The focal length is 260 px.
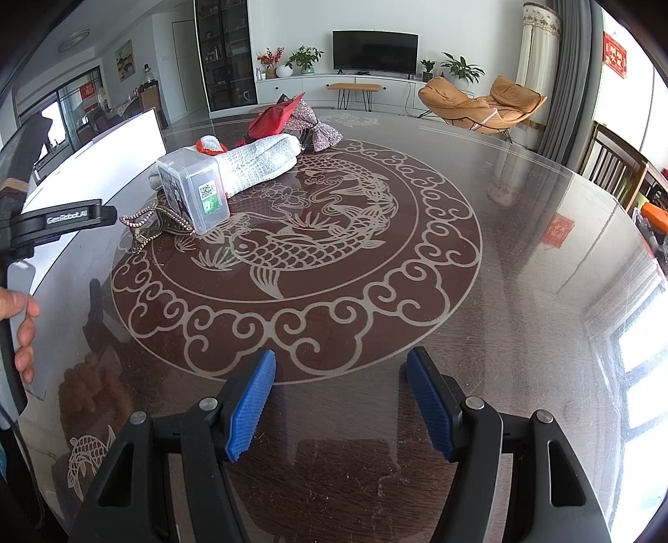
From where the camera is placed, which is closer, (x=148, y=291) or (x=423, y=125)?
(x=148, y=291)

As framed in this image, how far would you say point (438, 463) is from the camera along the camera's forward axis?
3.54 inches

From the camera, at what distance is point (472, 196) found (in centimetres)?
22.3

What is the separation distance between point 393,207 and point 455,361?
136mm

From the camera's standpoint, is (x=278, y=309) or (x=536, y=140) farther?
(x=536, y=140)

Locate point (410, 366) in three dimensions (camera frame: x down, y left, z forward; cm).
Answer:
(3.6, -3.3, 10.9)

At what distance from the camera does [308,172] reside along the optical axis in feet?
0.812

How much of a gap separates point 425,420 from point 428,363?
24 millimetres

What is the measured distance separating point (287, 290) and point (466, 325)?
0.355ft

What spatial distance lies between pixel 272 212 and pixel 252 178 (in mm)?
47

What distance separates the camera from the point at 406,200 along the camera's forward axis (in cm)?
21.3

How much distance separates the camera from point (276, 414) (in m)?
0.108

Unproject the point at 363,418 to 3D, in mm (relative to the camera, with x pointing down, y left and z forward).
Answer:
(60, -12, 107)

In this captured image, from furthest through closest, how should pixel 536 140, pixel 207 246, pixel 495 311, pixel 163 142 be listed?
1. pixel 536 140
2. pixel 163 142
3. pixel 207 246
4. pixel 495 311

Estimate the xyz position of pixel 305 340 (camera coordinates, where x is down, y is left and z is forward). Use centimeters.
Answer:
(2.8, 1.7, 13.2)

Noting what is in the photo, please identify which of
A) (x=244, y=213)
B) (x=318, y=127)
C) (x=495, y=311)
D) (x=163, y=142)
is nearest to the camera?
(x=495, y=311)

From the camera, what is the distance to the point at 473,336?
13.0 cm

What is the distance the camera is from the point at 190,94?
9.529 feet

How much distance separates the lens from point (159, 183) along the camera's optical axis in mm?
233

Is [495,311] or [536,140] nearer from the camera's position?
[495,311]

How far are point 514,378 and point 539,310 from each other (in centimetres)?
6.1

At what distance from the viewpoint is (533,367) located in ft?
0.376

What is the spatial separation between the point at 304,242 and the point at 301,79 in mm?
2926
